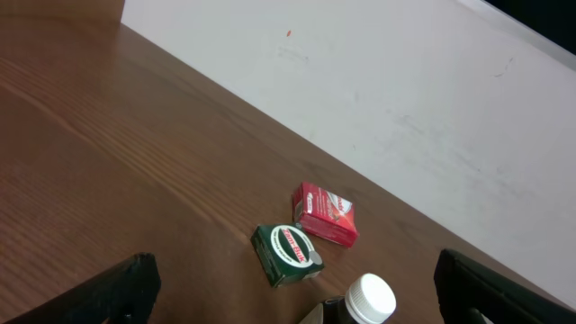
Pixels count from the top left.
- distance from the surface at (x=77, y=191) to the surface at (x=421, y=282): 451 millimeters
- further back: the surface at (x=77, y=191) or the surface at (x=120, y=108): the surface at (x=120, y=108)
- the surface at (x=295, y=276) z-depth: 299 millimeters
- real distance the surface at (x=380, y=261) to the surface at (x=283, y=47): 428 millimeters
